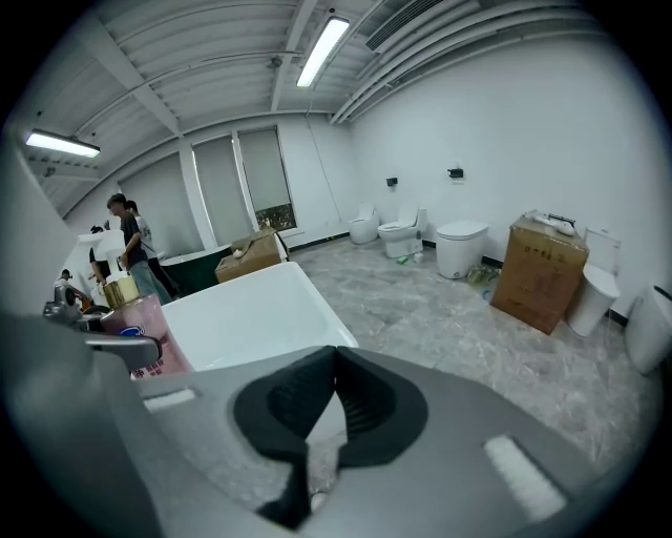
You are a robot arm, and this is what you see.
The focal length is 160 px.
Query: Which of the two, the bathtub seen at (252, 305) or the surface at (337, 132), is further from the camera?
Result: The surface at (337, 132).
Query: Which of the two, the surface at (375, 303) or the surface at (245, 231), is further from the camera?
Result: The surface at (245, 231).
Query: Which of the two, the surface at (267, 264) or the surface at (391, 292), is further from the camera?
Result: The surface at (267, 264).
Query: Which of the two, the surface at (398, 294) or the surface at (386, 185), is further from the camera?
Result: The surface at (386, 185).
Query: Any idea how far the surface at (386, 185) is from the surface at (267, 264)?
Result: 251 cm.
